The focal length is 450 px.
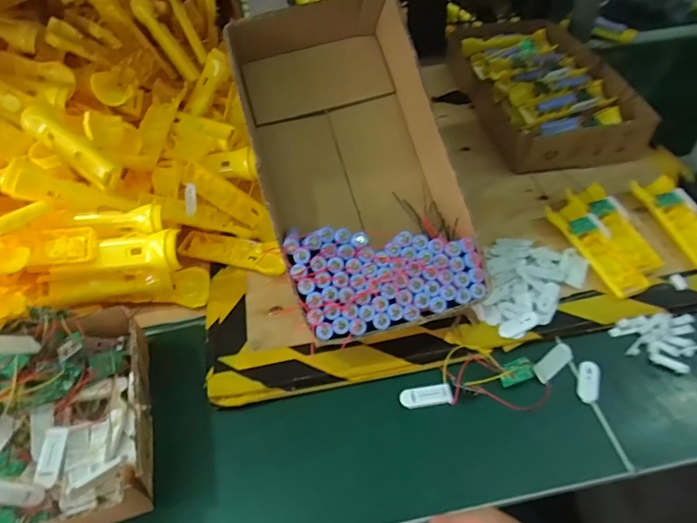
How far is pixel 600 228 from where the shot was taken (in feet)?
2.013

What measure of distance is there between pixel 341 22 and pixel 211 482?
1.889 feet

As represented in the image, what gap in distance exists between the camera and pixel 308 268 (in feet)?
1.645

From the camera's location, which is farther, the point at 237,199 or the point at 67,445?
the point at 237,199

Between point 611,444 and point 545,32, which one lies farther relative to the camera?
point 545,32

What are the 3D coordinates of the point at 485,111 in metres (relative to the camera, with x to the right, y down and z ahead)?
(0.255, -0.280, 0.846)

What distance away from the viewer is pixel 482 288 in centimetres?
51.0

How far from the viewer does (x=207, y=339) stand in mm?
565

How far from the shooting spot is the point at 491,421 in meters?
0.496

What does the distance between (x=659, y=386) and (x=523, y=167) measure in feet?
1.188

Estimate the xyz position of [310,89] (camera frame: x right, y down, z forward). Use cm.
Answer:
(-5.4, -24.3, 64.1)

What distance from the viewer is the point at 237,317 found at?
22.93 inches

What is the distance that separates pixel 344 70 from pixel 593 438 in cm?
54.7

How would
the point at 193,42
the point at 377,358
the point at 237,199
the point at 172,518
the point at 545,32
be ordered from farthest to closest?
the point at 545,32
the point at 193,42
the point at 237,199
the point at 377,358
the point at 172,518

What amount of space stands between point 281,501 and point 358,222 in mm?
334

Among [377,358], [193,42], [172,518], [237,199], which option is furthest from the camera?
[193,42]

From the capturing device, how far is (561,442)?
486mm

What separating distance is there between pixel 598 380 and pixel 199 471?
1.488 feet

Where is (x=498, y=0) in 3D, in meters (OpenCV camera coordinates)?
(0.367, -0.639, 1.111)

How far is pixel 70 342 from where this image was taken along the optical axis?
50.2 centimetres

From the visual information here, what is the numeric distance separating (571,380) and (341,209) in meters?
0.342

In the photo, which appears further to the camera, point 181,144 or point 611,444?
point 181,144

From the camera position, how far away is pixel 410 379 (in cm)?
53.3
